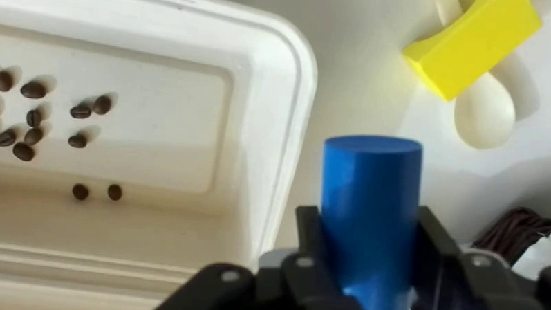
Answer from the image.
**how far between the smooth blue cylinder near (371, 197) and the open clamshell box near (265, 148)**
0.145 m.

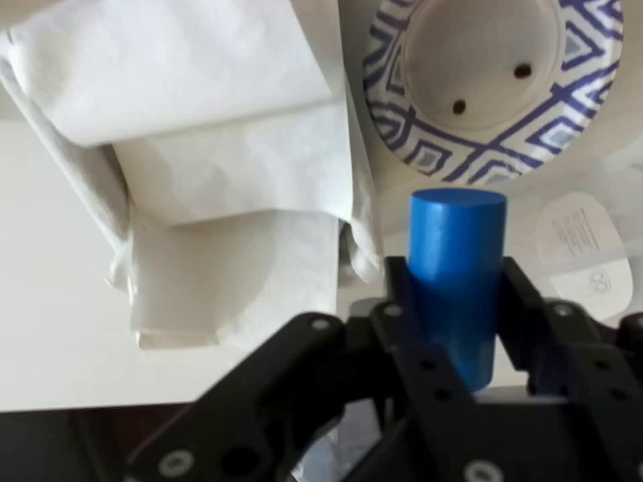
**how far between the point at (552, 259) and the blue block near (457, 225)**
0.296 m.

